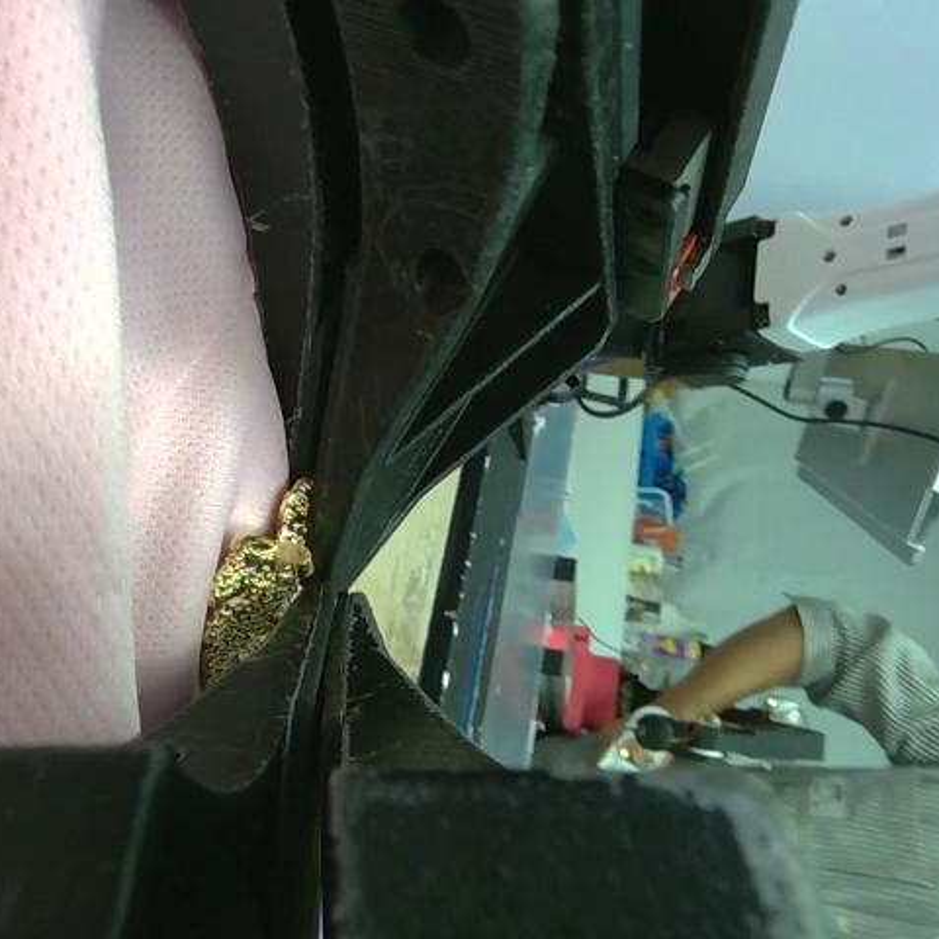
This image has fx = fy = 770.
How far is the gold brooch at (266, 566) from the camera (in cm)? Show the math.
True span: about 3.5 cm
Opposite edges: (202, 668), (310, 499)
Span in the image = sqrt((310 - 202)^2 + (668 - 499)^2) = 201 px
Depth = focal length * true span / span in the image = 770 * 3.5 / 201 = 13.4 cm
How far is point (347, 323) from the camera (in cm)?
11.3
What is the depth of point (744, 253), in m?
0.410
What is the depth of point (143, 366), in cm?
10.0
